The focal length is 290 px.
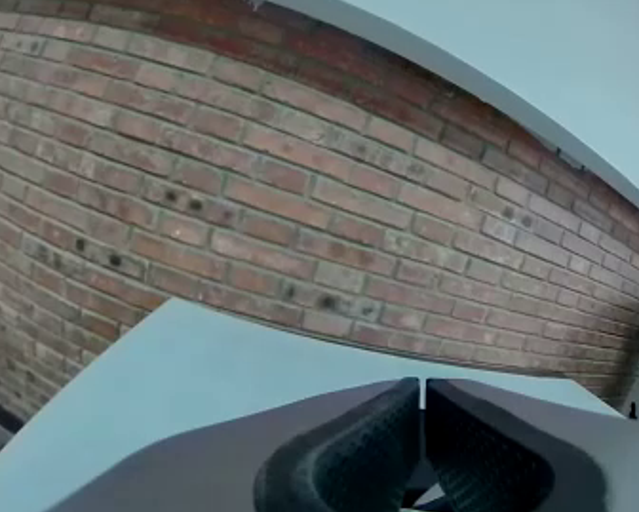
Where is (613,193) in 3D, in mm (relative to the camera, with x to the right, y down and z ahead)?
(949, -208, 605)

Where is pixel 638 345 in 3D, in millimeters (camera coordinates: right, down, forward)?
(1359, 451, 735)

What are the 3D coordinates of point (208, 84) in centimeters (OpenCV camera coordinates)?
(-25.9, -35.6, 58.2)

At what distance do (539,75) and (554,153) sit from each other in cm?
27.2

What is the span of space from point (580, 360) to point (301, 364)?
99.2 centimetres

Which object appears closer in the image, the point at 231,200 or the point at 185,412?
the point at 185,412

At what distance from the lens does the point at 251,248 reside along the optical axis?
64.6 centimetres

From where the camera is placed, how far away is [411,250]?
64.6 centimetres

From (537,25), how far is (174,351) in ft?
3.210

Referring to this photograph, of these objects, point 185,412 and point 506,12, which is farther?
point 506,12

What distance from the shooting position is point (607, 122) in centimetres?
43.9

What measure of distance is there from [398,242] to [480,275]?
0.805 feet

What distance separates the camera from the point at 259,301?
0.667 m

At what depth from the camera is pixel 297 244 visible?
0.644 meters

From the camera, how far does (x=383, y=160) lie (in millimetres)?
607

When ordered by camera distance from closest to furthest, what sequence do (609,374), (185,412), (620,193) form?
(185,412), (620,193), (609,374)

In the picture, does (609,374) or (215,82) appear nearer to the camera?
(215,82)

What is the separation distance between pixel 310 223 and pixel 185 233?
10.76 inches

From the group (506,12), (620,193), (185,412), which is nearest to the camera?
(185,412)

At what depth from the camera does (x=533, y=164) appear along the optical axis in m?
0.599

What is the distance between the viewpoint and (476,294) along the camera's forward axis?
0.669 metres

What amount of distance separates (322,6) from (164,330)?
665 millimetres

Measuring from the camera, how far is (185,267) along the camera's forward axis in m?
0.653
